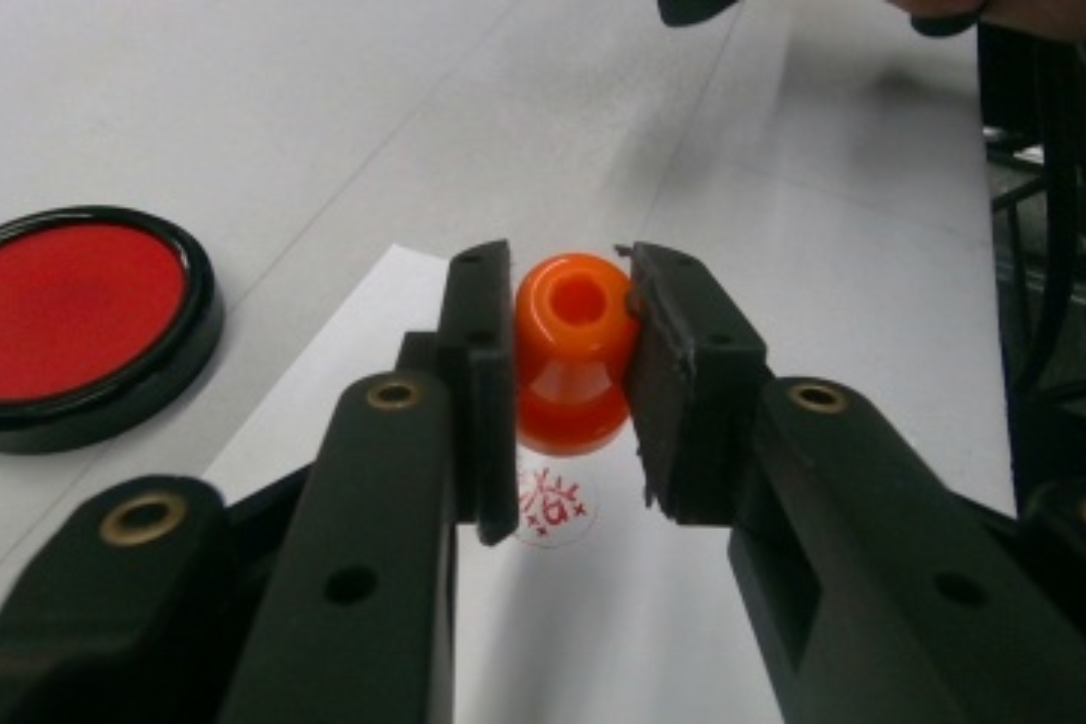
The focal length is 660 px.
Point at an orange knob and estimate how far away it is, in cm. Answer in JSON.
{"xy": [574, 324], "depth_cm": 10.2}
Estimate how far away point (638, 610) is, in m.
0.134
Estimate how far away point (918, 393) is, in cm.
17.4
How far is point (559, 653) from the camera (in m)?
0.128
